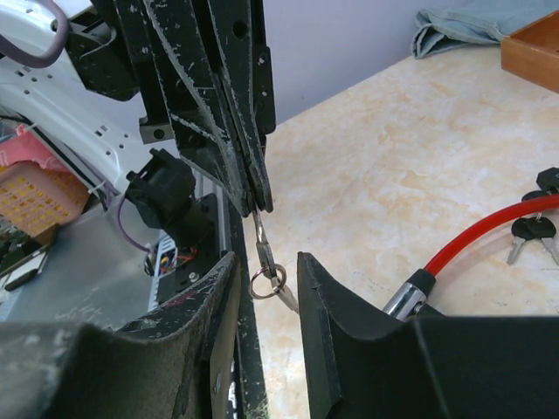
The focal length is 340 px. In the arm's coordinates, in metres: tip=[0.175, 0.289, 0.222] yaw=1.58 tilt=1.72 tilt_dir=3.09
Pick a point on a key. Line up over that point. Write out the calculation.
Key: at (521, 231)
Spot straight below the gripper: (270, 258)
Offset right in the image ≈ 0.172 m
Offset up in the image ≈ 0.133 m
Image right, in the arm's axes = (cos(yaw), sin(yaw)) = (cos(1.58), sin(1.58)) = (-0.009, 1.000)
Image up, in the arm's axes = (-sin(yaw), cos(yaw)) = (-1.000, -0.009)
Move = offset right × image right + offset up × image up = 0.172 × (-0.009, 1.000) + 0.133 × (-1.000, -0.009) = (-0.135, 0.171) m
Goal = tip + move = (0.175, 0.289) + (-0.135, 0.171) = (0.040, 0.460) m
Length of the move = √((-0.135)² + 0.171²) = 0.218 m
Lined up before the move (within 0.02 m)? 0.218 ≥ 0.02, so no
